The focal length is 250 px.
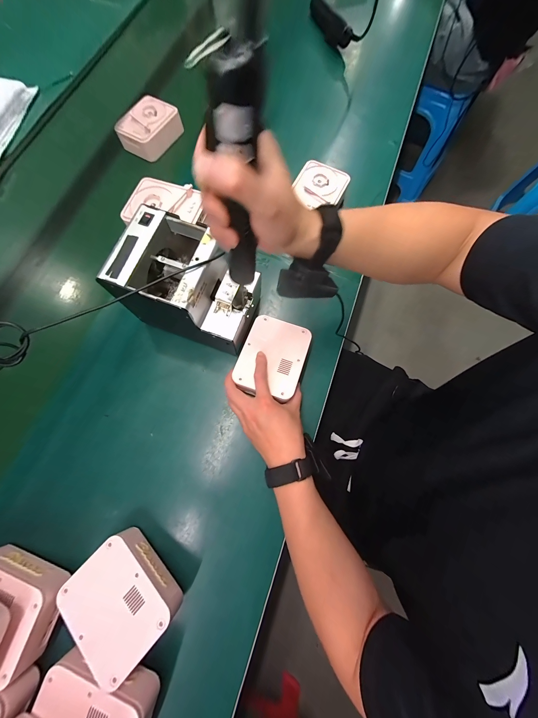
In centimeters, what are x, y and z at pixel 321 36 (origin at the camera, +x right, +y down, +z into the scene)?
(14.3, -87.6, 66.9)

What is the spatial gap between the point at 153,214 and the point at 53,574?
500 mm

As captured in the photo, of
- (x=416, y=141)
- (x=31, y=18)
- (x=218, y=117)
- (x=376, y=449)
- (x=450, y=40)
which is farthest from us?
(x=416, y=141)

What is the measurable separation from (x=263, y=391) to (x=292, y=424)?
6.0 cm

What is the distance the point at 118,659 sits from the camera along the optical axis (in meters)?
0.284

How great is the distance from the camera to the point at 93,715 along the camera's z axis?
0.274 metres

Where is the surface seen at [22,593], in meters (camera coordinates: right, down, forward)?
(-0.300, 0.286, 0.300)

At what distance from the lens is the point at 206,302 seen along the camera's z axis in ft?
1.229

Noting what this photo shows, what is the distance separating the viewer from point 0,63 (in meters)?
0.608

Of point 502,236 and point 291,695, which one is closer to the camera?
point 502,236

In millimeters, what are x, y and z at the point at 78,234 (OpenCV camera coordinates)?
(-559, -364, 721)

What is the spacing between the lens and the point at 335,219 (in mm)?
251

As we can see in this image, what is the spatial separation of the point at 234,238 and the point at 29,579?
478 millimetres

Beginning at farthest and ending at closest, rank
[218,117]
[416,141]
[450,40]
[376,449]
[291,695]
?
[416,141] → [450,40] → [291,695] → [376,449] → [218,117]

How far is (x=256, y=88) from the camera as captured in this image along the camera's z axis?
797 mm

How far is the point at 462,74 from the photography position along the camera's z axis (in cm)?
94.1

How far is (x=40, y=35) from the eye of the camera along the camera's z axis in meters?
0.631

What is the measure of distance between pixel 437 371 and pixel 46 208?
159.1cm

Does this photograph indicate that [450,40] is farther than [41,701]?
Yes

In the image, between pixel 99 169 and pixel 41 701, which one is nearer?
pixel 41 701

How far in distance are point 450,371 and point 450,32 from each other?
128.5 centimetres

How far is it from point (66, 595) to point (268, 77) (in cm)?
127.8

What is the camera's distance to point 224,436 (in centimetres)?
40.9
